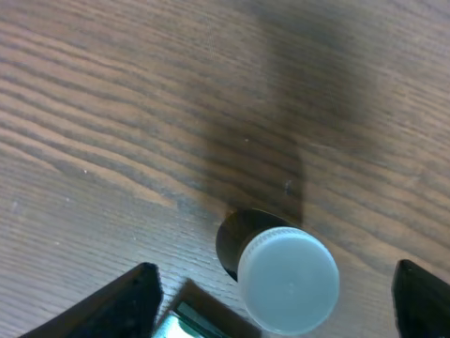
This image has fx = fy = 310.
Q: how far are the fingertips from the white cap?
1 cm
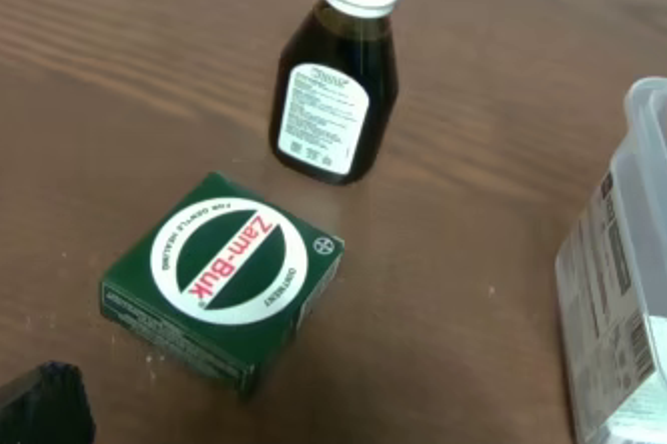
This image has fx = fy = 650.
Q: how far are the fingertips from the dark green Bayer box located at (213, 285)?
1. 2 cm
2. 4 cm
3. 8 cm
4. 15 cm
4
